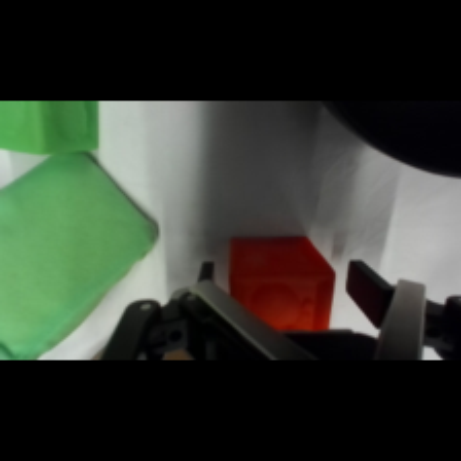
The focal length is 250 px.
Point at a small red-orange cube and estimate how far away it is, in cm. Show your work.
Location: (280, 285)
Opposite edges: (229, 284), (334, 284)
Size in the image = 334 - 229 = 105 px
True size: about 5.7 cm
Depth = focal length * true size / size in the image = 250 * 5.7 / 105 = 13.6 cm
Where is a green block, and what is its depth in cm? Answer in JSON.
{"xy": [62, 247], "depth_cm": 13.5}
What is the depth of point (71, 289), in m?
0.13
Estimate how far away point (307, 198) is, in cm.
17.0
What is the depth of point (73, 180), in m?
0.14
